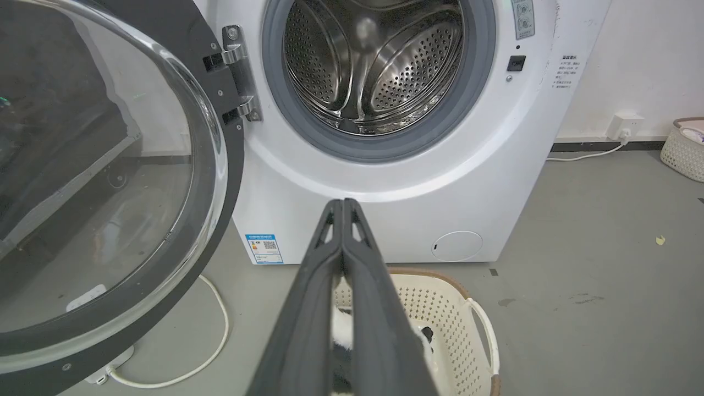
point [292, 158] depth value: 19.6 in
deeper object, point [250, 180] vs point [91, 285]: Point [250, 180]
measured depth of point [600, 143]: 39.6 in
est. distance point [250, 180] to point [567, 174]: 42.0 in
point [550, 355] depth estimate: 19.9 in
